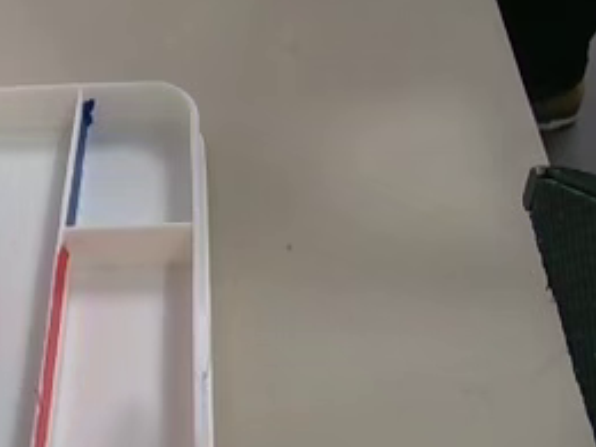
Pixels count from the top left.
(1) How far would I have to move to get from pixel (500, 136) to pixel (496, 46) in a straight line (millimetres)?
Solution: 47 millimetres
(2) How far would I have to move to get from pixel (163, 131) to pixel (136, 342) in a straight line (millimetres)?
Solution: 78 millimetres
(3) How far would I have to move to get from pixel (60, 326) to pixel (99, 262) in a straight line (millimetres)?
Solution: 23 millimetres
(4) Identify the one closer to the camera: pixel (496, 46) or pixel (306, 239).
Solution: Pixel (306, 239)
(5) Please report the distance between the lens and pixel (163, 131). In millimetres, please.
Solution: 281 millimetres
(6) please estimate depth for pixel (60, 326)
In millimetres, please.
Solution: 230 millimetres
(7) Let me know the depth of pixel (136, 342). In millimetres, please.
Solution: 229 millimetres
